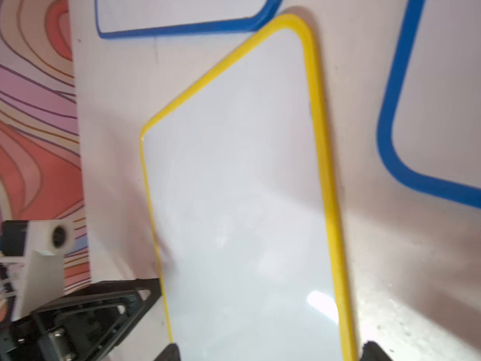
Q: If this photo were flipped left-to-right, on which side would the board seen at (x=143, y=7) appear, right or left?
A: right
Q: With columns numbered from the right edge, is the column shift that would bring the board seen at (x=143, y=7) to the centre negative or positive?
A: negative
